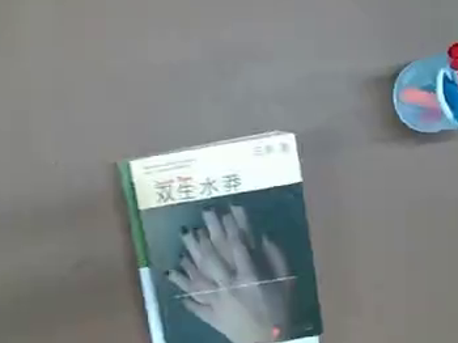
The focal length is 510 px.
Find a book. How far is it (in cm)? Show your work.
Location: (217, 211)
Edge pixels: (139, 271), (309, 242)
Size in pixels = sqrt((309 - 139)^2 + (271 - 242)^2) = 172 px
Real size ≈ 17.7 cm
Depth = focal length * real size / size in pixels = 510 * 17.7 / 172 = 52.5 cm
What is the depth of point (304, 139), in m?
0.564
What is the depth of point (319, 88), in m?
0.560
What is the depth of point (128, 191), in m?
0.517
